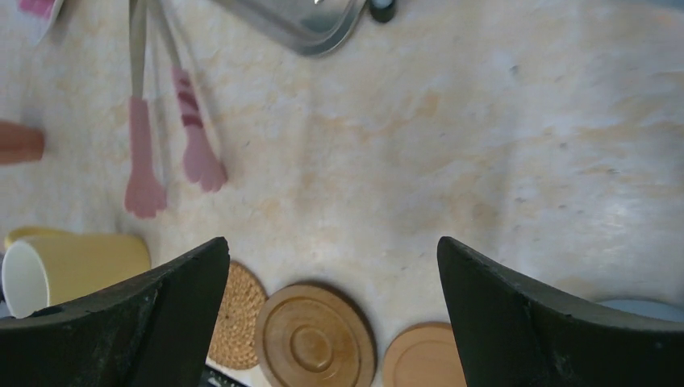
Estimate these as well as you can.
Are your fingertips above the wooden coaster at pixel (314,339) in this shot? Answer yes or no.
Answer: Yes.
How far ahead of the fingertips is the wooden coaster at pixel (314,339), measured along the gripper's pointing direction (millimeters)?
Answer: Looks like 15 millimeters.
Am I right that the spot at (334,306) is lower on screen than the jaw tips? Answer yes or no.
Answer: Yes.
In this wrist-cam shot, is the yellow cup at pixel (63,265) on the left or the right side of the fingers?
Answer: Left!
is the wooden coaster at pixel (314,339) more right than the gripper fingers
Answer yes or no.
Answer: No.
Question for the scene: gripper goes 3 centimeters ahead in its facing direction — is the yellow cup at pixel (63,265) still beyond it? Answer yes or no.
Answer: Yes.
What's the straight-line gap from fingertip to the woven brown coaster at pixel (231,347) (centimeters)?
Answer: It's 24.7 centimeters.
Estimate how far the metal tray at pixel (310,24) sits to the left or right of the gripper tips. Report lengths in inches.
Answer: Approximately 0.9 inches to the left.
